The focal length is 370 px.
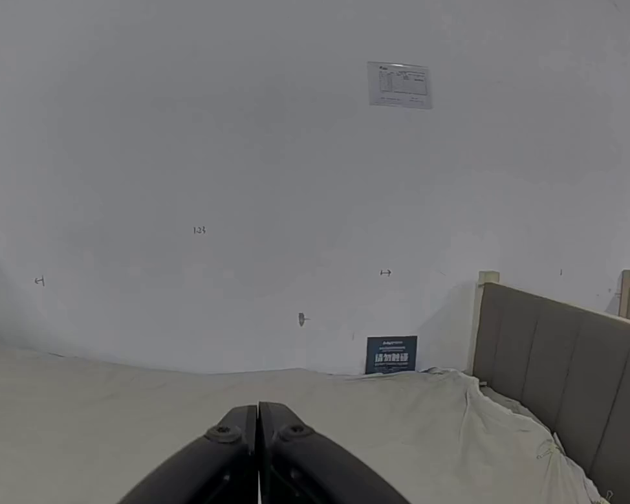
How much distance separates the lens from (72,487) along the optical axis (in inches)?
17.96

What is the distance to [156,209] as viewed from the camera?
1126 mm

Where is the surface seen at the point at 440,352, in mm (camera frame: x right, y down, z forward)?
(445, 350, 1225)

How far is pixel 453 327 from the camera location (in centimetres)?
122.4

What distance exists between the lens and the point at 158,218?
1128 mm

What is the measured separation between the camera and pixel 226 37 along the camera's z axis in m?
1.110

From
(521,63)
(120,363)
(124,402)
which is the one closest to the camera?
(124,402)

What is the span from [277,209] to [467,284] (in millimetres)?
702

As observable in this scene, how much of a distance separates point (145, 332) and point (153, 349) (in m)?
0.065

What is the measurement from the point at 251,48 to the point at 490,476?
1360mm

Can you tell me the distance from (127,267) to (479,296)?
1.184 metres

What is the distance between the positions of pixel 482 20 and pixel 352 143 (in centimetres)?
77.0

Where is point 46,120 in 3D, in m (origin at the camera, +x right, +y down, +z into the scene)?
(-0.992, -0.500, 1.067)

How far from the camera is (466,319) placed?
4.020ft

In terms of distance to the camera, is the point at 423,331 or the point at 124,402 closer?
the point at 124,402

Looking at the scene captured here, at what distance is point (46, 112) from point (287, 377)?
1.301m

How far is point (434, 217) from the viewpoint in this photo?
47.24 inches

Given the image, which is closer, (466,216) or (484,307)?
(484,307)

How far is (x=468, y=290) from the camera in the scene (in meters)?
1.220

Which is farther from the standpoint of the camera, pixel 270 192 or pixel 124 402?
pixel 270 192

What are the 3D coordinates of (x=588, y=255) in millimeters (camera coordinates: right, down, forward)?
(1125, 16, 1254)

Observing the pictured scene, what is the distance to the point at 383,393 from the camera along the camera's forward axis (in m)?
0.991

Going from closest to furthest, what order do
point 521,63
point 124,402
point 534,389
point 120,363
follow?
point 534,389 → point 124,402 → point 120,363 → point 521,63
